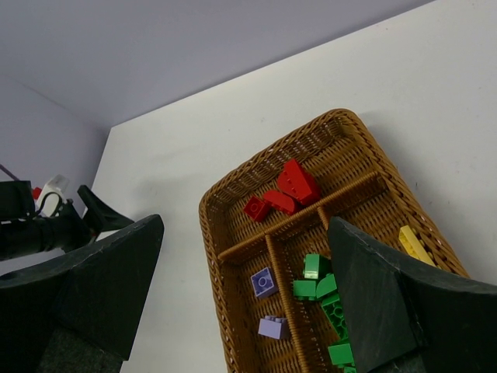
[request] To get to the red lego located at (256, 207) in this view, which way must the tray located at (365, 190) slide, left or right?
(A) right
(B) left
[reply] (B)
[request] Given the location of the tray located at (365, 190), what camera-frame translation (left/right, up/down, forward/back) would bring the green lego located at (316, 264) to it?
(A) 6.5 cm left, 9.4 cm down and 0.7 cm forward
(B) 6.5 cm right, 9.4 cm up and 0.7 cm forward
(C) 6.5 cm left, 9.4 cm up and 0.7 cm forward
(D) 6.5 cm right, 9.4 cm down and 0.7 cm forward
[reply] (B)
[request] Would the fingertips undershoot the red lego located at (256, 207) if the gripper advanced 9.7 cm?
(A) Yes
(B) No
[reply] (A)
